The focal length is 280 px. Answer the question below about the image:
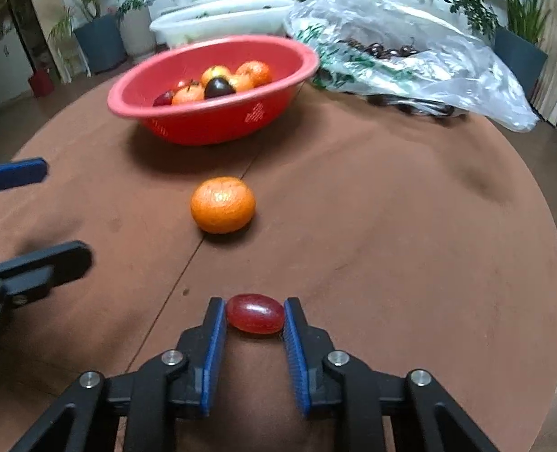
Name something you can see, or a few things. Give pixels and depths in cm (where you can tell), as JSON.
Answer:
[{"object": "round brown desk", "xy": [388, 239], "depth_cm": 15.9}, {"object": "loose orange", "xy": [223, 205], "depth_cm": 14.3}, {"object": "crumpled clear plastic bag", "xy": [411, 54]}, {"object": "small red oval tomato", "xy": [254, 313], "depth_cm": 11.7}, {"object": "red bowl", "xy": [207, 121], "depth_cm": 17.7}]

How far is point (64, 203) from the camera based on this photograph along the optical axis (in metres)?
0.192

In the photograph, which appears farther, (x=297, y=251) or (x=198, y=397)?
(x=297, y=251)

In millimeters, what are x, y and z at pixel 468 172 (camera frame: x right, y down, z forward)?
(166, -47, 196)

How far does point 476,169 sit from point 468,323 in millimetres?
147

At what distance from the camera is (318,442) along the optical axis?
0.308 ft

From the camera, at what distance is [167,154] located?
21.8cm

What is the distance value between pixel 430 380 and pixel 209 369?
0.067 meters

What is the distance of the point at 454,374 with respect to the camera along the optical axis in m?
0.106

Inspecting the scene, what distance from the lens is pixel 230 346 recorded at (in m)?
0.123

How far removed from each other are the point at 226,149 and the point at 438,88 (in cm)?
19.2

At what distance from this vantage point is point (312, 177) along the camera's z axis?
19.3 cm

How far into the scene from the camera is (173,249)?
160mm

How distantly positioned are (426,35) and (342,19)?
10.8 cm

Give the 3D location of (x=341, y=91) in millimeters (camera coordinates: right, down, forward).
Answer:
(69, -143, 267)

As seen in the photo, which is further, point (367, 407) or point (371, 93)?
point (371, 93)

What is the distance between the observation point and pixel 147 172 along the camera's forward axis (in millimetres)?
206

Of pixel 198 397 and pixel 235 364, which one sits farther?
pixel 235 364
